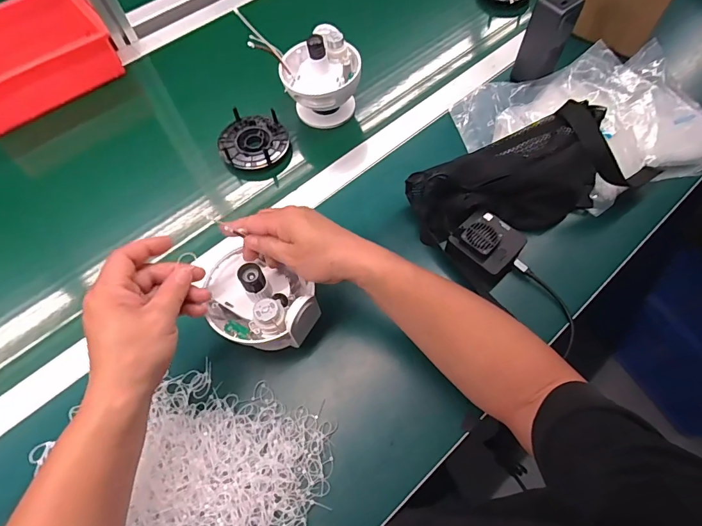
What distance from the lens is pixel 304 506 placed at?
39.6cm

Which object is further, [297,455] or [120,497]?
[297,455]

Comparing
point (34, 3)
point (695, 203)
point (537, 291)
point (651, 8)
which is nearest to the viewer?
point (537, 291)

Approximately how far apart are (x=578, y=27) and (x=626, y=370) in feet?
3.01

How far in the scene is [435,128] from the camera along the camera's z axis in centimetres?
61.1

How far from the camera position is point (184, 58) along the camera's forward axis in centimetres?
76.6

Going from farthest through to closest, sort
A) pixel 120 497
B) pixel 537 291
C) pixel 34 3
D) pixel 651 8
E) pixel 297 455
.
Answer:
pixel 34 3 > pixel 651 8 > pixel 537 291 > pixel 297 455 > pixel 120 497

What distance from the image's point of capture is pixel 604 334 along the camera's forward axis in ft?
3.54

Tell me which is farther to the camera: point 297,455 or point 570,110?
point 570,110

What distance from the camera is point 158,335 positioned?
1.096 feet

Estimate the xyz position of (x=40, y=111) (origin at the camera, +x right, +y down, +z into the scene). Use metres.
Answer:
(-0.478, -0.232, 0.662)

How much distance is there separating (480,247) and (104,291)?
1.250 feet

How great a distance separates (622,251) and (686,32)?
492 mm

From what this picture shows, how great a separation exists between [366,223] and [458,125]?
21.9 centimetres

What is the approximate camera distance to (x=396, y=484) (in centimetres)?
39.9

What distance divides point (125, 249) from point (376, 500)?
33.8 cm

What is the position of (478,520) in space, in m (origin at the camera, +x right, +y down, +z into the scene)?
(0.100, 0.201, 0.294)

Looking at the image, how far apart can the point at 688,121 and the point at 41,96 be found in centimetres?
94.4

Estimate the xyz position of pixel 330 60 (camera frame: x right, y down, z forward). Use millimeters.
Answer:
(-27, -285, 582)

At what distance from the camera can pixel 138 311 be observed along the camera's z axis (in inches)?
13.18

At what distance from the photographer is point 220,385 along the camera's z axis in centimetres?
45.9

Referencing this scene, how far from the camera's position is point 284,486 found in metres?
0.40

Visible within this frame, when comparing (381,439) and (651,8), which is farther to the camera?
(651,8)
